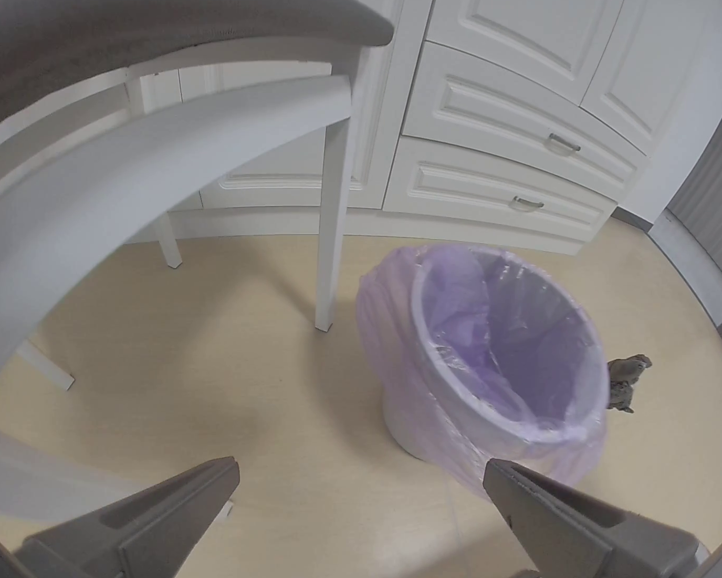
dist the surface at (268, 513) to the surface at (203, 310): 367 mm.
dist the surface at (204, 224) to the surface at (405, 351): 568 mm.
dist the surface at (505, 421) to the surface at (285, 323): 393 mm.
